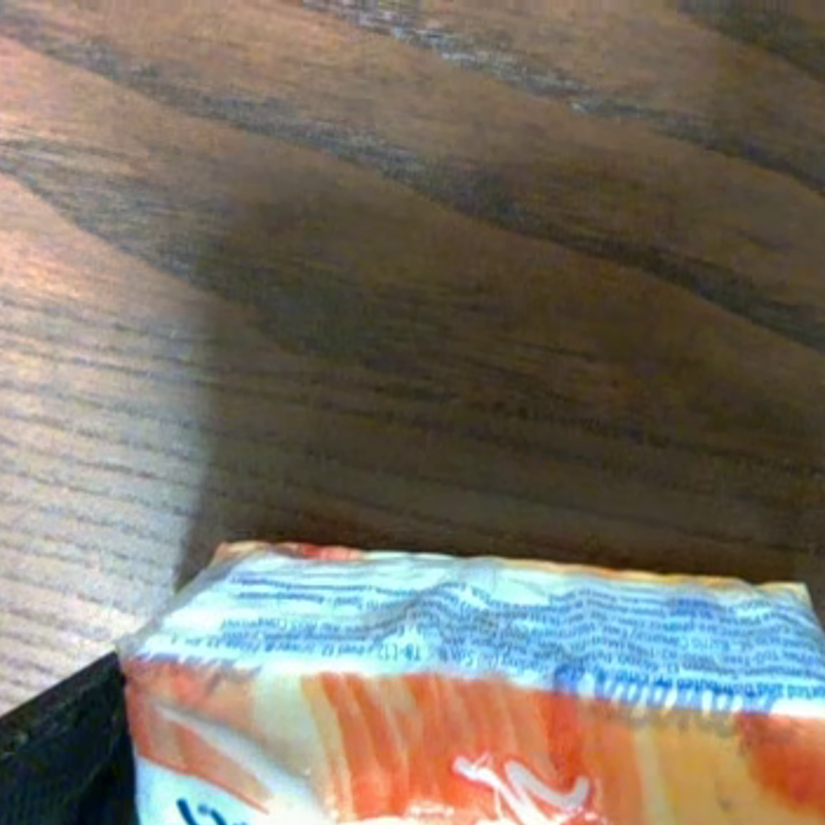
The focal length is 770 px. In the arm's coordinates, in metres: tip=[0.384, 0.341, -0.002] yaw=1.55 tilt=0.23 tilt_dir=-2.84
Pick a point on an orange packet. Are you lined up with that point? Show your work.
Orange packet: pixel (480, 624)
Spot straight below the gripper: (520, 699)
Error right in the image ≈ -0.003 m
Error up in the image ≈ 0.017 m
Image right, in the arm's axes = (cos(yaw), sin(yaw)) = (cos(1.55), sin(1.55)) = (0.021, 1.000)
Image up, in the arm's axes = (-sin(yaw), cos(yaw)) = (-1.000, 0.021)
Move = error right × image right + error up × image up = -0.003 × (0.021, 1.000) + 0.017 × (-1.000, 0.021) = (-0.017, -0.003) m
New position = tip + move = (0.384, 0.341) + (-0.017, -0.003) = (0.367, 0.338) m
Distance to move = √((-0.017)² + (-0.003)²) = 0.017 m
Lined up (within 0.02 m)? 0.017 < 0.02, so yes
